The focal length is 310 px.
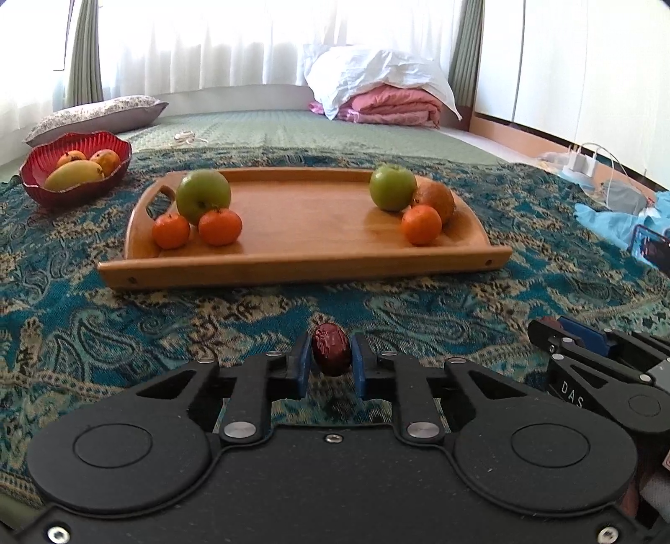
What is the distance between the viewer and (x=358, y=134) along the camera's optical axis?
38.62 inches

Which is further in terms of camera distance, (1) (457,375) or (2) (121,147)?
(2) (121,147)

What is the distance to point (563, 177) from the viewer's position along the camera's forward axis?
0.759 metres

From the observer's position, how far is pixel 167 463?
0.044m

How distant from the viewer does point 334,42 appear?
1.387m

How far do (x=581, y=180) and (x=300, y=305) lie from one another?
962 millimetres

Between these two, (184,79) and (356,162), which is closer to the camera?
(356,162)

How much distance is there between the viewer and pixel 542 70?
956 millimetres

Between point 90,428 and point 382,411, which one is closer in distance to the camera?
point 90,428

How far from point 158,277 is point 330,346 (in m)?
0.148

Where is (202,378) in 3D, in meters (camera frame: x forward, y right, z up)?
(0.082, -0.038, -0.033)

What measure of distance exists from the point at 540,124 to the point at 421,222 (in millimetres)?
1297

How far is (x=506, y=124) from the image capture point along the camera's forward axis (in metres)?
1.312

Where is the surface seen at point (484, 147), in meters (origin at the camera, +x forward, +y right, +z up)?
(1.094, 0.610, 0.468)

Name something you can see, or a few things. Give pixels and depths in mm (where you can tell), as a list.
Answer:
- wrinkled dark red date [330, 349]: 140 mm
- wooden tray [292, 268]: 230 mm
- red bowl [31, 176]
- green apple [203, 195]: 269 mm
- patterned blanket [418, 301]: 235 mm

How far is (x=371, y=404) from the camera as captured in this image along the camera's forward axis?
154 mm

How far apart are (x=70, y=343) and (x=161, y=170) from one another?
40.6 cm

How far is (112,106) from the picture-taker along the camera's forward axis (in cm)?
93.7
